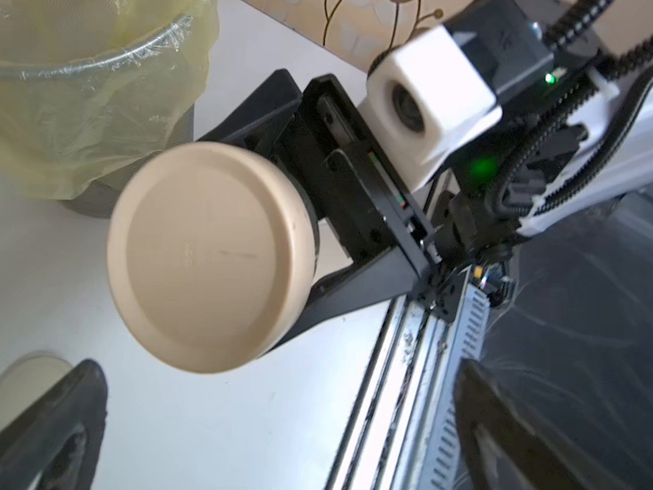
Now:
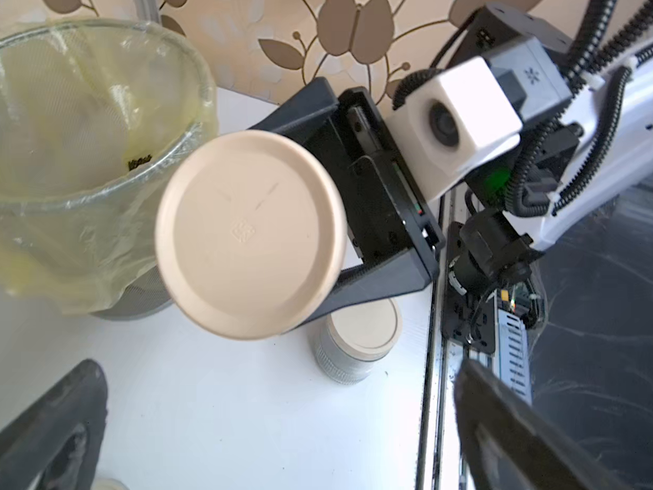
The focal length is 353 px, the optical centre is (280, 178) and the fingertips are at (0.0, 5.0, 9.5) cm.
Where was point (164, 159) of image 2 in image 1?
[142, 48]
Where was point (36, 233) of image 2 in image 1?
out of view
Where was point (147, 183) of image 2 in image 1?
[117, 71]
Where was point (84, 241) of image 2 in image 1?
[42, 122]
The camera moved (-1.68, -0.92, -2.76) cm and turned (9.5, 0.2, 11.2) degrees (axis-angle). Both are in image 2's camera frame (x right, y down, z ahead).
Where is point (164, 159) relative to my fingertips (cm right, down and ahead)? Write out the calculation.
Match in image 1: (142, 48)
Lens distortion: small
Without the rotation = (142, 48) rotated by (-9.5, -0.2, -11.2) degrees = (130, 138)
Parallax in x = 130 − 164 = -34 px
Pixels from centre = 130 − 280 = -150 px
Depth = (focal length × move right − pixels from centre × move ahead) / parallax = (353 × (-1.68) − (-150) × (-2.76)) / (-34) = (-593.04 − 414) / (-34) = -1007.04 / (-34) = 29.6 cm
Right of the camera = (x − centre x) × depth / focal length = (164 − 280) × 29.6 / 353 = -9.7 cm
Down from the camera = (y − centre y) × depth / focal length = (159 − 178) × 29.6 / 353 = -1.6 cm
From the fingertips = (right, down, depth) − fingertips = (-9.7, -1.6, 29.6) − (0.0, 5.0, 9.5) = (-9.7, -6.6, 20.1) cm
Would the fingertips close on that exact spot? no
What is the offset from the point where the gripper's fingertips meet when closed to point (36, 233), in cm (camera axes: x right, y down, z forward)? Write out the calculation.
Match in image 1: out of view, so can't triangulate
Depth ≈ 27.0 cm
Right of the camera ≈ -18.7 cm
Down from the camera ≈ 3.9 cm
From the fingertips = (right, down, depth) − fingertips = (-18.7, 3.9, 27.0) − (0.0, 5.0, 9.5) = (-18.7, -1.1, 17.5) cm
Would the fingertips close on that exact spot? no
